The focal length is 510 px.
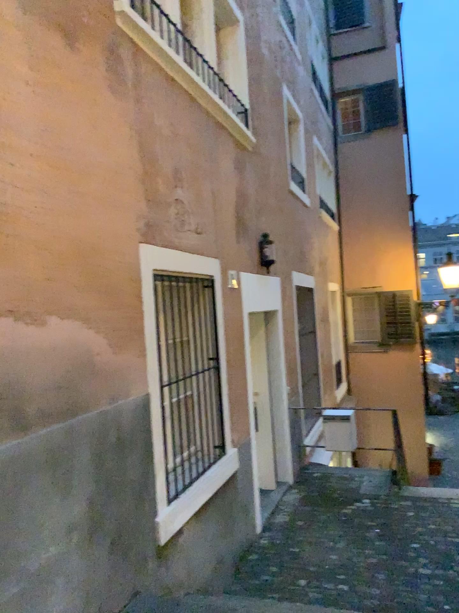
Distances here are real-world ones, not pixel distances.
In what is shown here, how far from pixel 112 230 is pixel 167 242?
0.66 m

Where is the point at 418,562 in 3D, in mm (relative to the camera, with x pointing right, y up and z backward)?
(1485, -2053, -3973)

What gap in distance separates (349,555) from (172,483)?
6.12 feet

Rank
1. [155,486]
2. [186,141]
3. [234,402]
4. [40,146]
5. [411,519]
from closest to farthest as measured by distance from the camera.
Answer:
[40,146] → [155,486] → [186,141] → [234,402] → [411,519]

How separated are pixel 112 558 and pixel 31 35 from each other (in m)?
2.39

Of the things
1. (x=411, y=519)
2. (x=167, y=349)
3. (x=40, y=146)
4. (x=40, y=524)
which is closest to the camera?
(x=40, y=524)

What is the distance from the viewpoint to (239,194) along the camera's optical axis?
4766 millimetres

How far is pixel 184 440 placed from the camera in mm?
3420

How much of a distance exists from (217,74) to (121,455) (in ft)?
12.3

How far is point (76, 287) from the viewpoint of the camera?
232 cm

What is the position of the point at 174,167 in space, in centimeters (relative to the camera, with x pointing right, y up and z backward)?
(-37, 89, -344)

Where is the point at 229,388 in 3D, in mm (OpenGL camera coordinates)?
(9, -735, -4242)

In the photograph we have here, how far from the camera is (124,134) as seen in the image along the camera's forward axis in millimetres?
2834

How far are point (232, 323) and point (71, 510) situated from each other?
240 cm

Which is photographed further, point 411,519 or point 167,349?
point 411,519

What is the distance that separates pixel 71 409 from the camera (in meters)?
2.24

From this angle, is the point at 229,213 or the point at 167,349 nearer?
the point at 167,349

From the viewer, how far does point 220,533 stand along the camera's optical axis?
3.74 metres

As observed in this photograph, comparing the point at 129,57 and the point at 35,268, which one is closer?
the point at 35,268

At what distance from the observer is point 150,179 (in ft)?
10.2

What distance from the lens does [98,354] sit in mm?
2459

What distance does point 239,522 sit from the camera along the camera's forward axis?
13.8ft

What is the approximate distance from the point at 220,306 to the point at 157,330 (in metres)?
1.04
